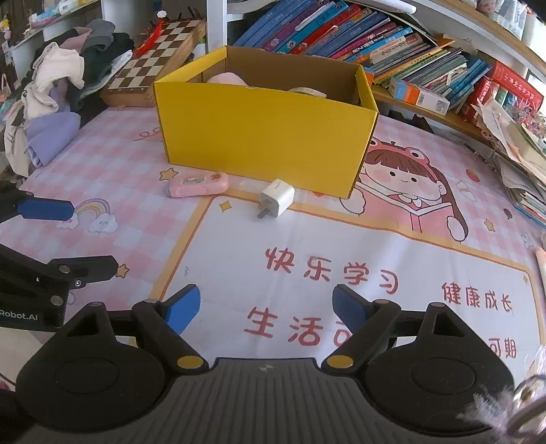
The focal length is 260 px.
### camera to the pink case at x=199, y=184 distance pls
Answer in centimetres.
27.3 cm.

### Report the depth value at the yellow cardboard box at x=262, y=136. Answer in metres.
0.258 m.

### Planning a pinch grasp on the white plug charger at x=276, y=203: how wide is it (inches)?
1.2 in.

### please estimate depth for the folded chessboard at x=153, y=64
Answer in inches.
16.6 in.

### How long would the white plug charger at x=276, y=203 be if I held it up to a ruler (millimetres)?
48 mm.

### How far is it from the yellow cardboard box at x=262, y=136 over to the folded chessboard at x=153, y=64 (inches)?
14.8 in.

